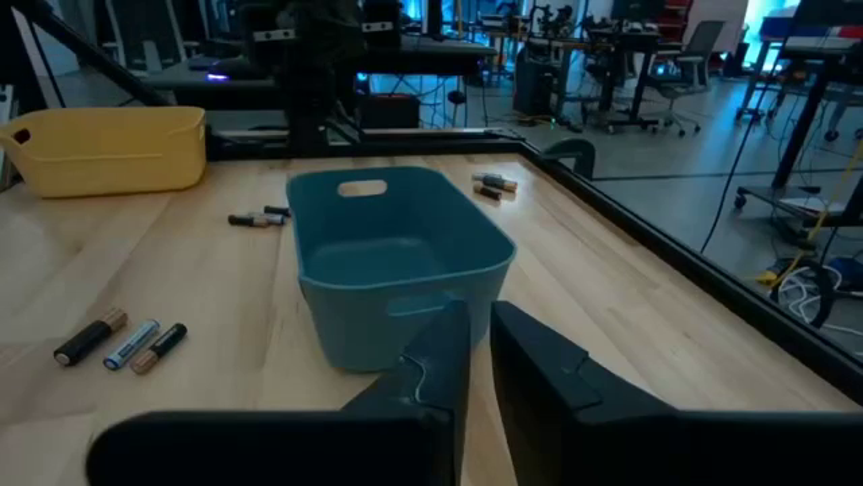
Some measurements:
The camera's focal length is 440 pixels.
Input: If an object at the centre and the slim blue battery at (149, 328) were listed from right to left, would the slim blue battery at (149, 328) be listed before or after the centre object?
Output: after
Input: If someone wants the gripper to back off from the slim blue battery at (149, 328), which way, right or left, should they move it in the camera's view?
Output: right
